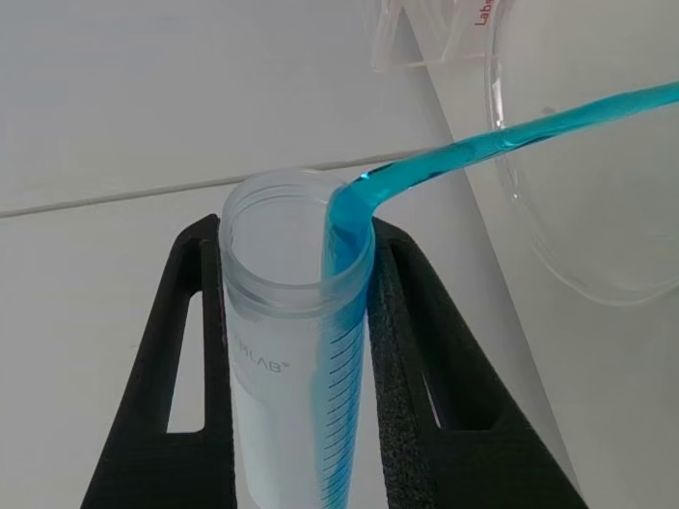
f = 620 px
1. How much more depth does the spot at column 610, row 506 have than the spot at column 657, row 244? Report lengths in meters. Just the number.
0.085
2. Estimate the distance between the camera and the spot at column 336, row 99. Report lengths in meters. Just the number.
0.478
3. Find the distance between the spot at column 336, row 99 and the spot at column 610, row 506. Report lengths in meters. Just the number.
0.319
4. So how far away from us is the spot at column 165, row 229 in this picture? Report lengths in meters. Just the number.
0.413
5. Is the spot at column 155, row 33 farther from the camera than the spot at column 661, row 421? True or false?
true
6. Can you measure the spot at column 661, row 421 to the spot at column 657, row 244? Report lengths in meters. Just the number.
0.087
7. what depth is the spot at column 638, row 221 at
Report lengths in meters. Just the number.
0.295
